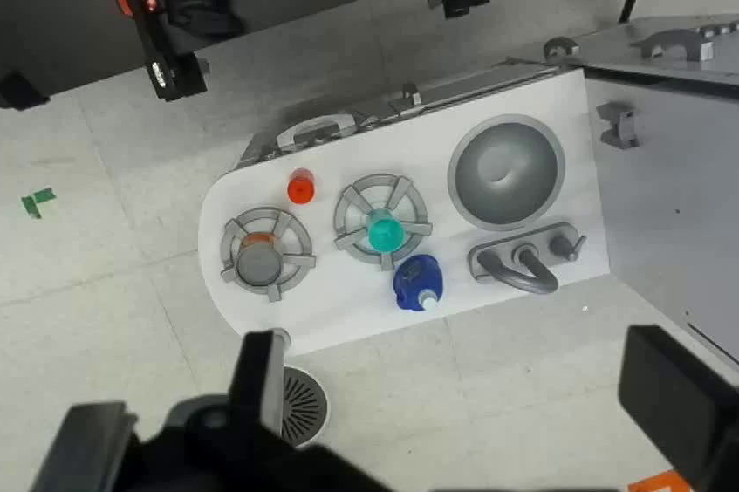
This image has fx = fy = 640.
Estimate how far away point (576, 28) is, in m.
1.26
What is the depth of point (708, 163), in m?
0.62
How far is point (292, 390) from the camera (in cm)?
154.2
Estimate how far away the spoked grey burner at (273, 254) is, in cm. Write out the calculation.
True span ≈ 13.1 cm
Edges: (224, 232), (308, 270)
Span in pixels = √((308 - 224)² + (270 - 232)²) = 92 px
Depth = focal length · true span / span in pixels = 640 · 13.1 / 92 = 91.1 cm
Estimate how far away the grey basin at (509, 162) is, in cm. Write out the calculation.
True span ≈ 16.0 cm
Edges: (449, 172), (564, 172)
Span in pixels = 564 - 449 = 115 px
Depth = focal length · true span / span in pixels = 640 · 16.0 / 115 = 89.0 cm
